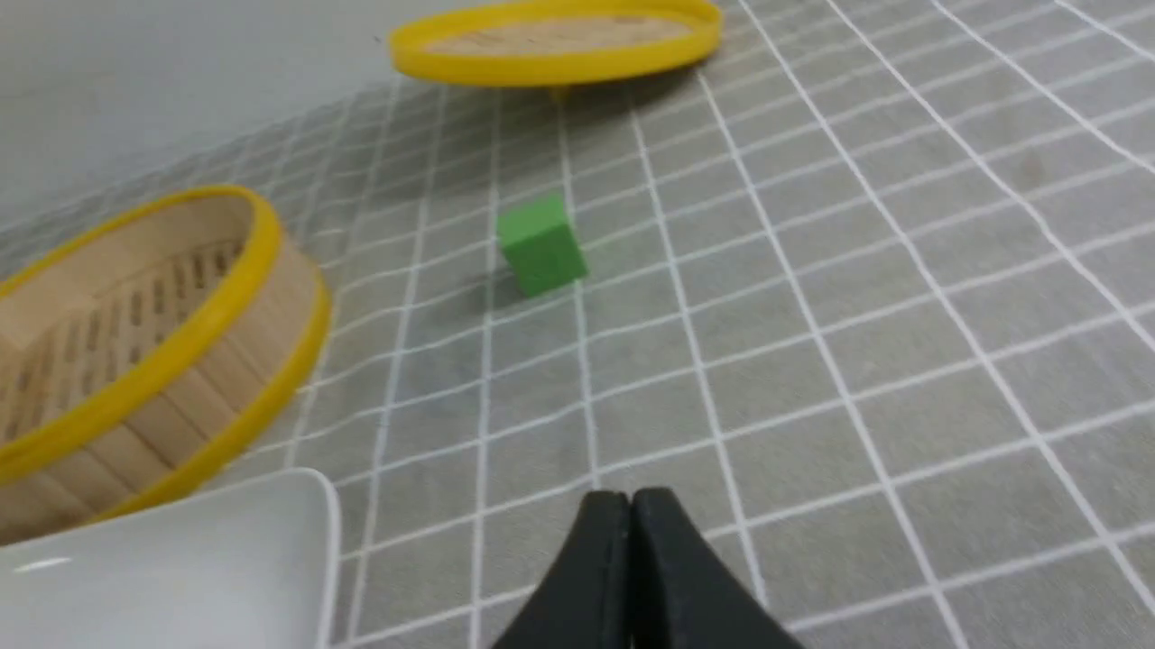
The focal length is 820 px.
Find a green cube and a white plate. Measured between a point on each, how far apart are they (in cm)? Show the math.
Green cube: pixel (535, 233), depth ~ 40.6 cm
White plate: pixel (202, 573), depth ~ 33.9 cm
Gap across the image ~ 20.0 cm
Depth gap = 40.6 - 33.9 = 6.7 cm
Distance = sqrt(gap across the image**2 + depth gap**2) = sqrt(20.0**2 + 6.7**2) = 21.1 cm
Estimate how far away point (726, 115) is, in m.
0.499
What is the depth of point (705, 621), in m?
0.080
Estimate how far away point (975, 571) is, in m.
0.242
